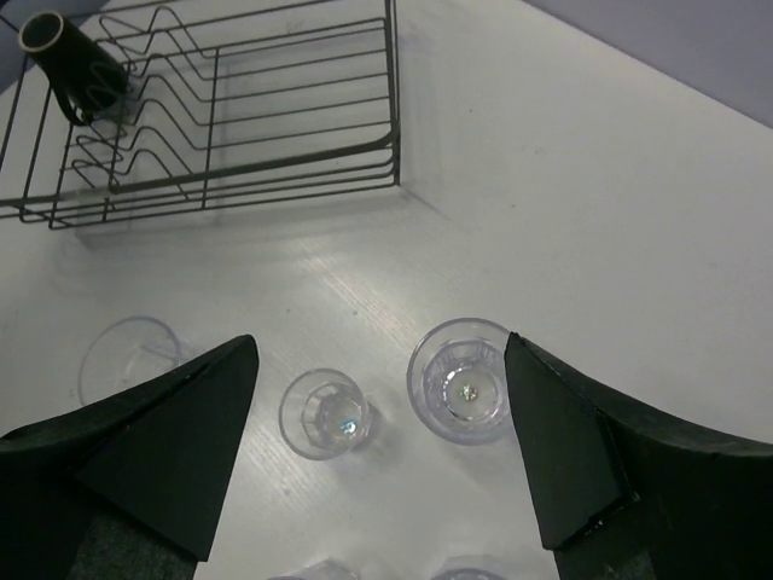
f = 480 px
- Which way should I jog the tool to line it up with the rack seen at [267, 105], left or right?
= left
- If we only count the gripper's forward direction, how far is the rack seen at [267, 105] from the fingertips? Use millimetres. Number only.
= 401
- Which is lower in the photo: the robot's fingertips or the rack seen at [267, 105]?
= the robot's fingertips
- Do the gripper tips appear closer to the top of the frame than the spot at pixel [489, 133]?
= no
